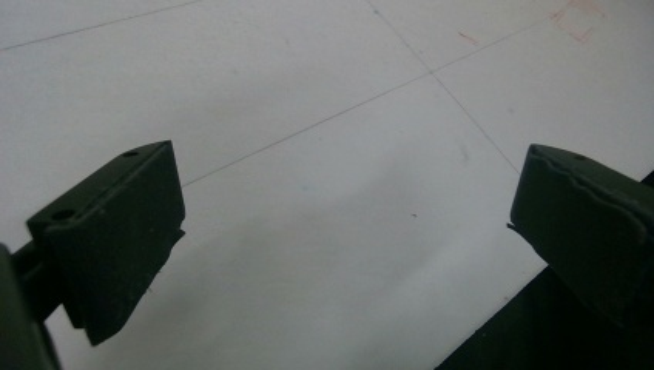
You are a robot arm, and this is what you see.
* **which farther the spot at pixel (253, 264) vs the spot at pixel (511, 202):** the spot at pixel (511, 202)
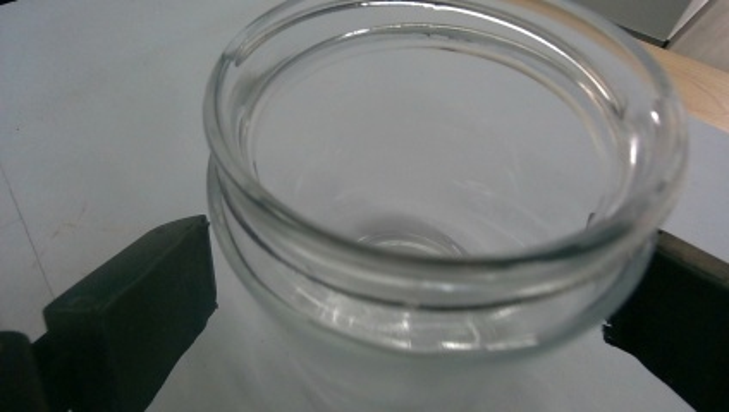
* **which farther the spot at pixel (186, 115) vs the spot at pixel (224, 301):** the spot at pixel (186, 115)
